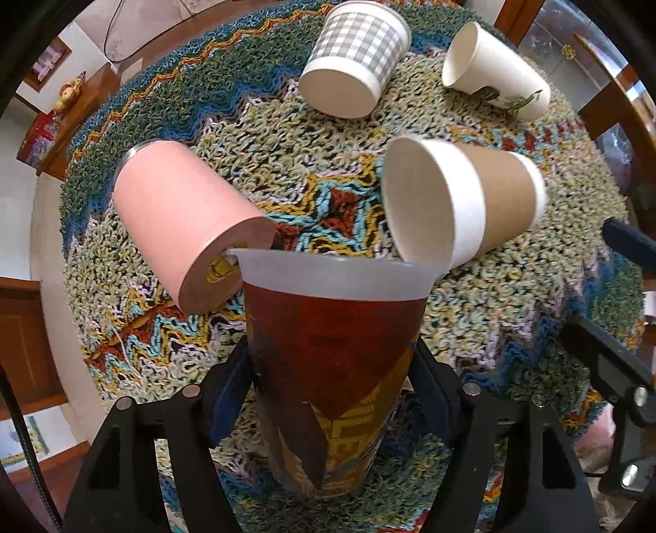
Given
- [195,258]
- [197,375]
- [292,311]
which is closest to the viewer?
[292,311]

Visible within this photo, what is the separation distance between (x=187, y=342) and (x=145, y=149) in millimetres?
128

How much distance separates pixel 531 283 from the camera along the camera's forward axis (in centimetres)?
14.4

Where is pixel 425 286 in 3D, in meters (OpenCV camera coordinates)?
(0.032, 0.004, 0.079)

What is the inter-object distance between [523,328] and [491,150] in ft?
0.421

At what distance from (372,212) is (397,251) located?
2.8 cm

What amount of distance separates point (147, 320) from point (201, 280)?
0.328 ft

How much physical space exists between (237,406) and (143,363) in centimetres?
13.4

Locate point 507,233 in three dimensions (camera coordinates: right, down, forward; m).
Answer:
(0.091, -0.021, 0.104)

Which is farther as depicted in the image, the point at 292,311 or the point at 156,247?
the point at 156,247

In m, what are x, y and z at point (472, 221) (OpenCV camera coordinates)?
(0.058, -0.021, 0.089)

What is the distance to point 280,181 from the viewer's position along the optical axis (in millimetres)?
158

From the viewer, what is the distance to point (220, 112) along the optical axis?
16.7cm

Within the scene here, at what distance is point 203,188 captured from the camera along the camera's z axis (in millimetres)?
103

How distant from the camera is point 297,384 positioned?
0.074 m

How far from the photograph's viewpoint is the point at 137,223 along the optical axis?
9.9 centimetres

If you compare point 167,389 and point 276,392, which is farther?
point 167,389

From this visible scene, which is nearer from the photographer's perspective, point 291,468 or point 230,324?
point 291,468

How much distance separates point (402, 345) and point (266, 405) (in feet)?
0.178

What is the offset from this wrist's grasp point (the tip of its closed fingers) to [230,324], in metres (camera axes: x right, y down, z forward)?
(-0.064, -0.002, 0.021)

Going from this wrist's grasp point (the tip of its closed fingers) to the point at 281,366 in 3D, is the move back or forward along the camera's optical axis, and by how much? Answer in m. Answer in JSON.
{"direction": "back", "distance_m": 0.055}

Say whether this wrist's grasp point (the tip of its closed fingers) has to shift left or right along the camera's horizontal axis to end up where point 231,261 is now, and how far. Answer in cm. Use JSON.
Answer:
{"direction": "left", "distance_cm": 4.9}

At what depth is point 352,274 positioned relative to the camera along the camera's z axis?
0.217 ft

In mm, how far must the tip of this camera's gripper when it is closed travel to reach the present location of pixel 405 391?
65

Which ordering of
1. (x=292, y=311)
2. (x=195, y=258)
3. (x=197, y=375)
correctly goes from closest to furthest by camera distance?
(x=292, y=311) → (x=195, y=258) → (x=197, y=375)

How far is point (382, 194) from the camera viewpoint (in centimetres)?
14.2

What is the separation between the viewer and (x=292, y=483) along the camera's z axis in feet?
0.283
